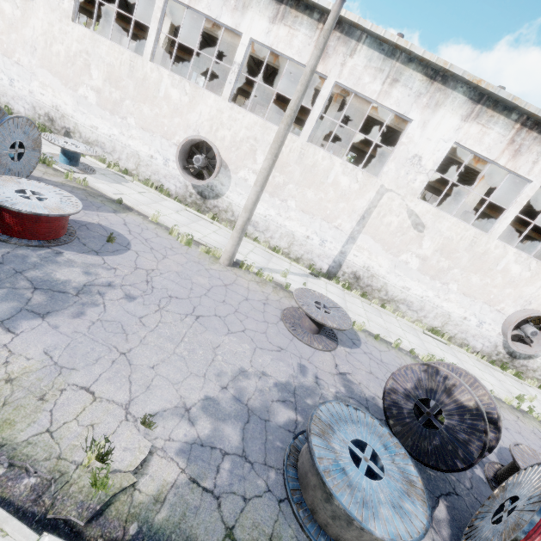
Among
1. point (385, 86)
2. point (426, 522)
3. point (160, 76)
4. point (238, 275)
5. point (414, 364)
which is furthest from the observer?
point (160, 76)

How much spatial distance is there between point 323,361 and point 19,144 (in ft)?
36.9

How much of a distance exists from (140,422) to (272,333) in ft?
14.0

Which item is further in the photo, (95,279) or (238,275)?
(238,275)

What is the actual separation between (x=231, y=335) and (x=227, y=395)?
1796mm

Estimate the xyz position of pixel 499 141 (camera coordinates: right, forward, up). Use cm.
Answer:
(953, 1150, 537)

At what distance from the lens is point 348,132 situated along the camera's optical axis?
93.1ft

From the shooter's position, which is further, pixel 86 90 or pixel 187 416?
pixel 86 90

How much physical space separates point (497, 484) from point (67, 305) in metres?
10.4

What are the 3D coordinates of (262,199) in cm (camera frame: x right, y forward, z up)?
(-40, 1388, 355)

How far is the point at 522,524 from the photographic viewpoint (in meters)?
3.80

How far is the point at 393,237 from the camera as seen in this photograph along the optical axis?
1340cm

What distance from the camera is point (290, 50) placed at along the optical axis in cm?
1173

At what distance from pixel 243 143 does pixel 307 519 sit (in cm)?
1350

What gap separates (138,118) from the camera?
13.7 metres

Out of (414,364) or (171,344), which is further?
(414,364)

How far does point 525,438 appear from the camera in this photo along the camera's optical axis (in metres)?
9.13

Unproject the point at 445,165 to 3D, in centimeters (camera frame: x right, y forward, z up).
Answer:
(1564, 2462, 935)

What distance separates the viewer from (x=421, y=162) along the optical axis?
40.1 feet

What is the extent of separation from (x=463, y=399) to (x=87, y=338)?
729 cm

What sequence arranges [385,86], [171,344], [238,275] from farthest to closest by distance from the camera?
1. [385,86]
2. [238,275]
3. [171,344]

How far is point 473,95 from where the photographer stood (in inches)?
440

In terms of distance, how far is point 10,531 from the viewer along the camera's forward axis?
2.67m
